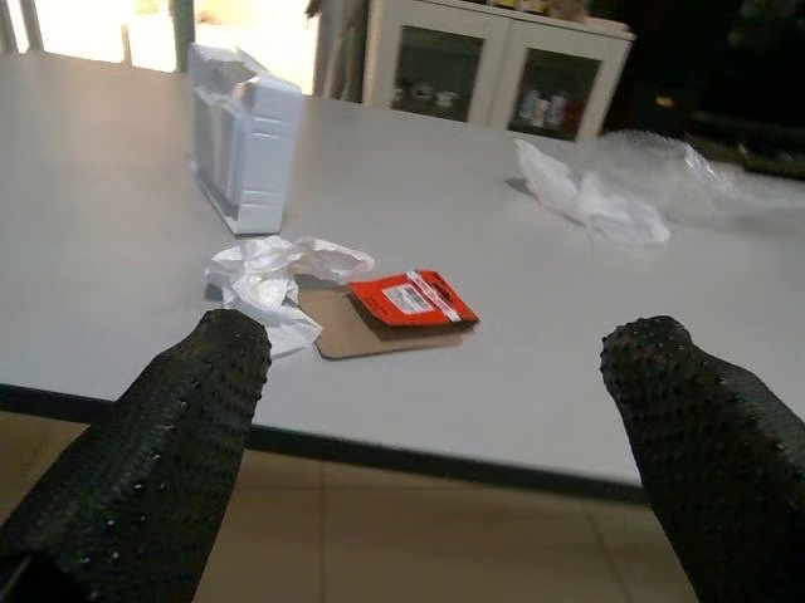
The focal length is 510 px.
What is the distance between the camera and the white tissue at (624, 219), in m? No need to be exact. ~0.47 m
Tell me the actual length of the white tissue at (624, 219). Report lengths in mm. ~161 mm
